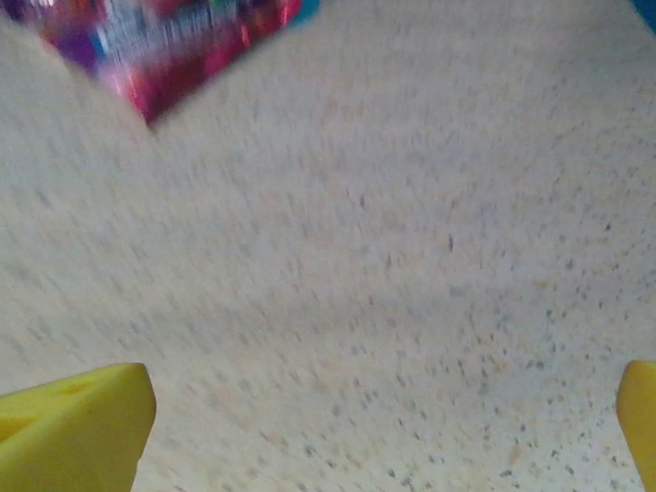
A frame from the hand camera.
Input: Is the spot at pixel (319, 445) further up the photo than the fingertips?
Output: No.
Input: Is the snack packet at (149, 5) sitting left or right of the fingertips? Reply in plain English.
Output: Aligning the TCP with the snack packet at (149, 5) requires a shift to the left.
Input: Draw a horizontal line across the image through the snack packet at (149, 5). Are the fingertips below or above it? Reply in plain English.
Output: The fingertips appear below the snack packet at (149, 5) in the image.
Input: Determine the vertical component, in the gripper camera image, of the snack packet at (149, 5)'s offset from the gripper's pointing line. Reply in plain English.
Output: The up/down move of the end effector in its own frame that lines it up with the snack packet at (149, 5) is 6.3 cm up.
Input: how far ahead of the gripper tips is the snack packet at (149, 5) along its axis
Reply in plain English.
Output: In the pointing direction, the distance still to close between the jaws and the snack packet at (149, 5) is 19.7 cm.
